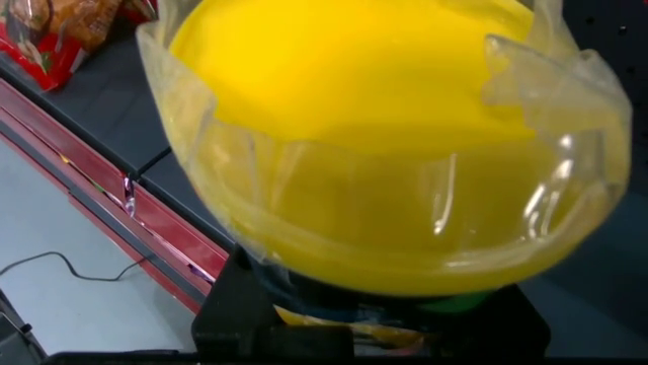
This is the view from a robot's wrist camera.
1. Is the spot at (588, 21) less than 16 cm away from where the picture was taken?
No.
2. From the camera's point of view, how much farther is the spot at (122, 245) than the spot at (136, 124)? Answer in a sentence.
Behind the spot at (136, 124), at a greater camera distance, sits the spot at (122, 245), by 78.5 cm.
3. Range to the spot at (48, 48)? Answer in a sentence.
The range from the camera to the spot at (48, 48) is 37.3 cm.
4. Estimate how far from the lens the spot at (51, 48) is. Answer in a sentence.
From where the picture was taken, the spot at (51, 48) is about 37.5 cm away.
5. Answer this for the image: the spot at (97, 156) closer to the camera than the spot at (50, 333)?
Yes.
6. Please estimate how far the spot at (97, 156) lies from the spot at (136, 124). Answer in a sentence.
The segment joining the spot at (97, 156) and the spot at (136, 124) has a length of 5.0 cm.
